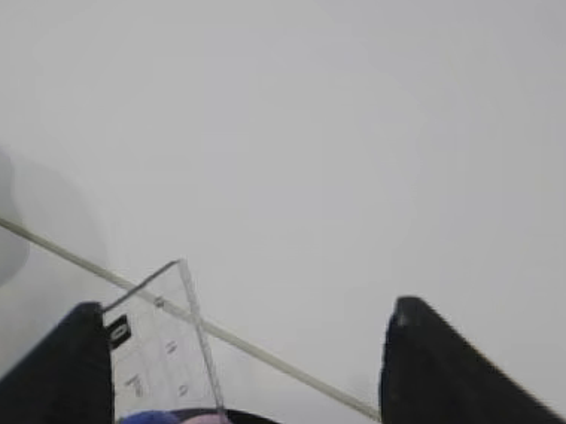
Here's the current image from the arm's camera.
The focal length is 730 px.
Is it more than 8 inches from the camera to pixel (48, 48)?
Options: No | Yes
Yes
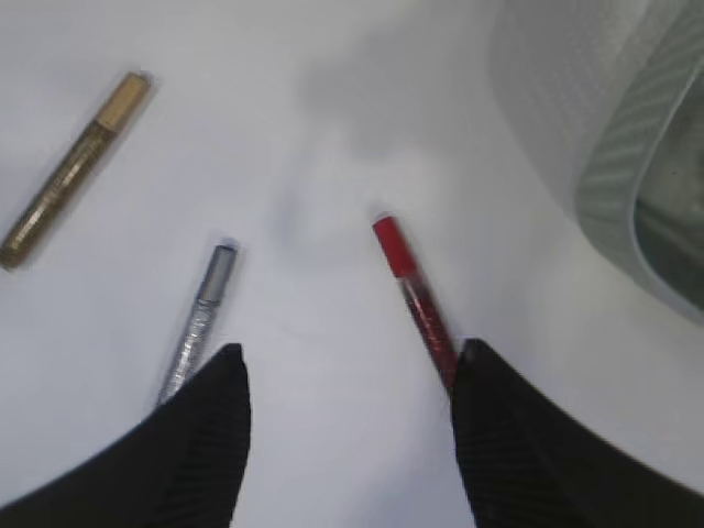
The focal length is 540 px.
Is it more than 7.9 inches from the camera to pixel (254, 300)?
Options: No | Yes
Yes
